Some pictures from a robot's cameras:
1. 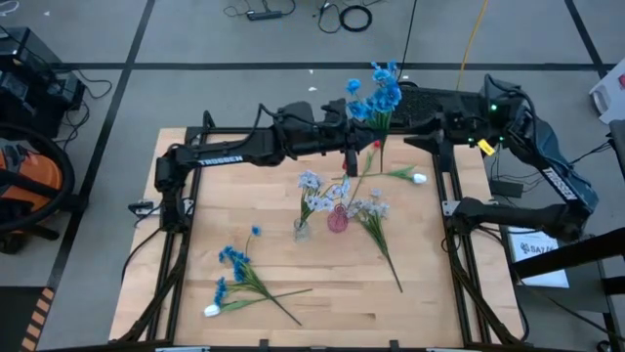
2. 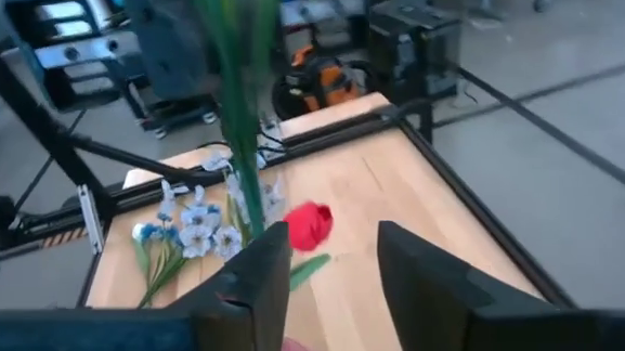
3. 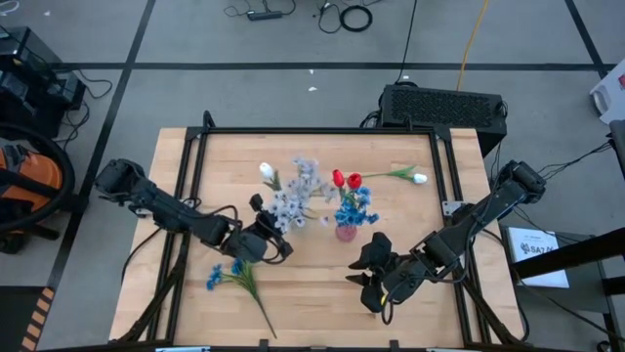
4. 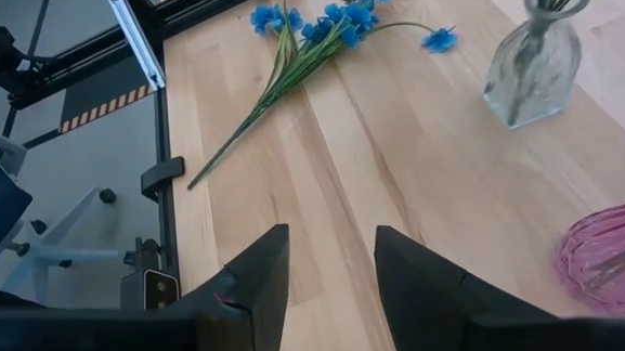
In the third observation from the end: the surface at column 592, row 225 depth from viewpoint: 1.52m
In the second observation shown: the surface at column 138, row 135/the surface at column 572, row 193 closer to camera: the surface at column 572, row 193
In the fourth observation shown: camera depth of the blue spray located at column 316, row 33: 0.42m
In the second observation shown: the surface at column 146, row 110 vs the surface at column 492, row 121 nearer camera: the surface at column 492, row 121
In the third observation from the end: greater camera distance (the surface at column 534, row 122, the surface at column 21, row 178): the surface at column 21, row 178
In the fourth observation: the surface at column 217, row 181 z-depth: 0.39m
